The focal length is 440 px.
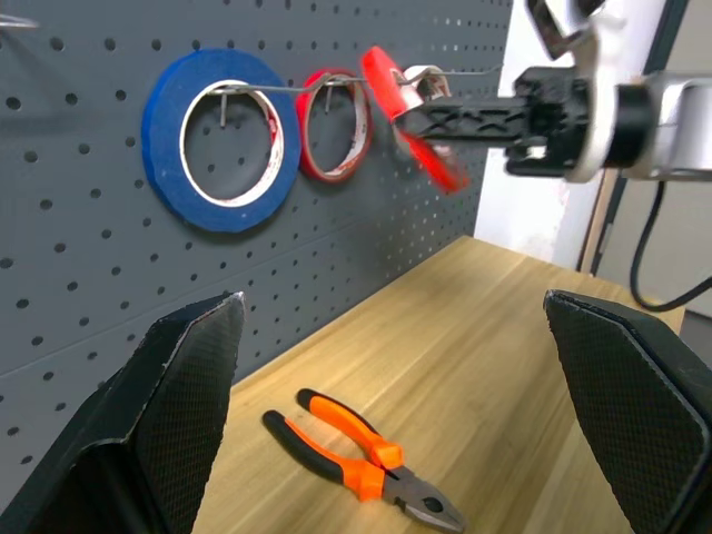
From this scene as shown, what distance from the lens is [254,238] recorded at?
0.34 metres

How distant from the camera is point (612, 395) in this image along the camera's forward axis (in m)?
0.08

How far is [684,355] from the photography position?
0.07 metres

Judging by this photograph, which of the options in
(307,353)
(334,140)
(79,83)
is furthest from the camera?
(307,353)

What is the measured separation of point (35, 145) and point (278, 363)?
253mm

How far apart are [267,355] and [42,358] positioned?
181 millimetres

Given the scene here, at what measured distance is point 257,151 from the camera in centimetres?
30.9

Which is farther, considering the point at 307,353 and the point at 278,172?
the point at 307,353

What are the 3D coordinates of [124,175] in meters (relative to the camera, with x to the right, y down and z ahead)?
(-0.130, -0.052, 0.245)

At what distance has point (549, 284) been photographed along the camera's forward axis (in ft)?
1.78

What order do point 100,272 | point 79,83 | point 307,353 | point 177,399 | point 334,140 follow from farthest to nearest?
point 307,353 → point 334,140 → point 100,272 → point 79,83 → point 177,399

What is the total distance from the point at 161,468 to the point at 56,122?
215mm

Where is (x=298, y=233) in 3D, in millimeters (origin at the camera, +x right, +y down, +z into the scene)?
(-47, -29, 371)

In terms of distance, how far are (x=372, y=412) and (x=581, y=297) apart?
0.919 ft

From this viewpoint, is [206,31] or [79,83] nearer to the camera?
[79,83]

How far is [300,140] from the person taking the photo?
32.2 centimetres

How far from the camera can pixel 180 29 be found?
243 millimetres

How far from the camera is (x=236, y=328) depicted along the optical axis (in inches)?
3.83

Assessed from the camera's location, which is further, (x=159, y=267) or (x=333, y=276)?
(x=333, y=276)

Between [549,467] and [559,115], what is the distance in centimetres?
24.0

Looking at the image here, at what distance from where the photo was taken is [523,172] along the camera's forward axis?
26.5 centimetres

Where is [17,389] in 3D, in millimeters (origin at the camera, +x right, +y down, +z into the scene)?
(-188, 69, 240)

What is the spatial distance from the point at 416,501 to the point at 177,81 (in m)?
0.28
